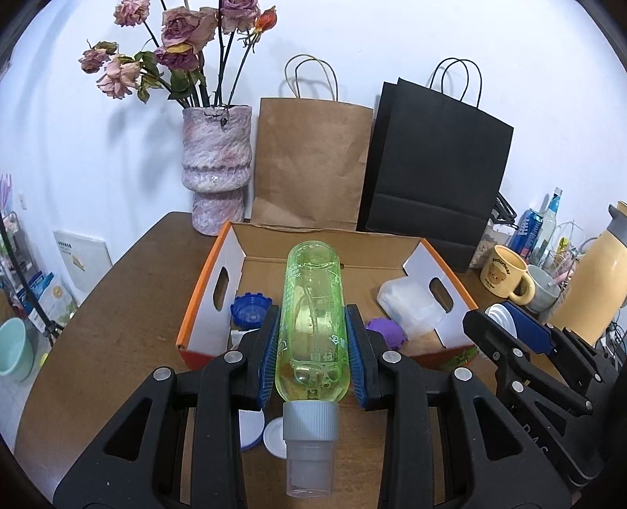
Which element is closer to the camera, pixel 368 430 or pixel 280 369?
pixel 280 369

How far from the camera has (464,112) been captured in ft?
0.970

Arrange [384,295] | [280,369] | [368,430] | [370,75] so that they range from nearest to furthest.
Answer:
[280,369]
[368,430]
[384,295]
[370,75]

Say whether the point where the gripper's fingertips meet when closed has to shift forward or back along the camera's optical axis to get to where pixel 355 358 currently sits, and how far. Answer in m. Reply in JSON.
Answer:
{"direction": "back", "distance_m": 0.047}

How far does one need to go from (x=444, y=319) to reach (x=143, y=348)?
387mm

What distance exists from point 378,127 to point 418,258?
0.764ft

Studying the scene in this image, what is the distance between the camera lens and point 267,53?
342 millimetres

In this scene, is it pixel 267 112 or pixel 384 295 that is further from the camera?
pixel 267 112

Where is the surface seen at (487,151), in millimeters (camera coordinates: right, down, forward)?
(310, -172, 318)

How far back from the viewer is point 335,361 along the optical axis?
0.089 m

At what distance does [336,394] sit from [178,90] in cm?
43.5

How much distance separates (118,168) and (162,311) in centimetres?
46.9

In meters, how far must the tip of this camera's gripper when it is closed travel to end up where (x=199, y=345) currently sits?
0.126

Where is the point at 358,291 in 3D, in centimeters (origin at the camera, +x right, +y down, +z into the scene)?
(7.0, 6.4, 35.7)

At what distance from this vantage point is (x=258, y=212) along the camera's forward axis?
45.5 centimetres

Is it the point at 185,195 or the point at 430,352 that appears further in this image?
the point at 185,195

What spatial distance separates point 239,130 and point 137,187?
14.41 inches

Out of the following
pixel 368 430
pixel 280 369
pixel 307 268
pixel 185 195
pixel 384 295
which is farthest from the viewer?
pixel 185 195

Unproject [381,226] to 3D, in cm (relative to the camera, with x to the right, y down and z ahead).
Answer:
(12.0, -3.8, 40.4)

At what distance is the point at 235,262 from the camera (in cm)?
33.0

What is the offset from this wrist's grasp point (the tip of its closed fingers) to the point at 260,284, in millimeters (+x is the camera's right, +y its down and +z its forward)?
(-73, 17, 207)

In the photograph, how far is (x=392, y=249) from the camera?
393 millimetres

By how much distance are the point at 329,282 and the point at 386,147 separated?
11.87 inches

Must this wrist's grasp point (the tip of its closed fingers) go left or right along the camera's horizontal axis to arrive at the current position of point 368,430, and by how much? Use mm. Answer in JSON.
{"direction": "right", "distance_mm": 55}

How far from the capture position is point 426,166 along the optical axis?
349 millimetres

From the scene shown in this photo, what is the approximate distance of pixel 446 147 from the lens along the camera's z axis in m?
0.330

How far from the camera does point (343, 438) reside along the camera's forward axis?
0.172 meters
